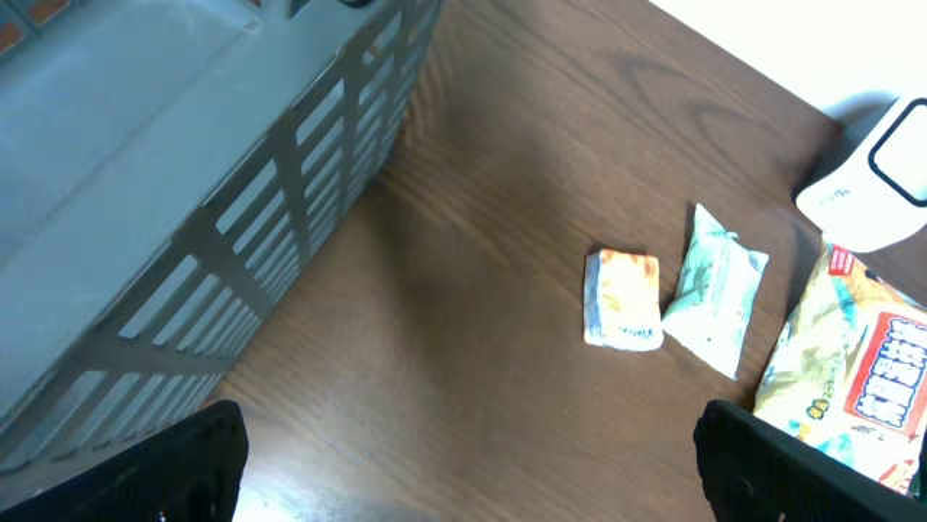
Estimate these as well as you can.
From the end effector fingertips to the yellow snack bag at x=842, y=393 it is 15.1 in.
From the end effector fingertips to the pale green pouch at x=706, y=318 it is 12.8 in.
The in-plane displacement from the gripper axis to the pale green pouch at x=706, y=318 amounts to 7.3 in right and 5.0 in down.
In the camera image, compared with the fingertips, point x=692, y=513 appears lower.
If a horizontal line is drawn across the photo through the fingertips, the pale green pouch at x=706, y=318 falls above it.
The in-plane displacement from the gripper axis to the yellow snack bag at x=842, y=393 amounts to 11.0 in right and 6.6 in down.
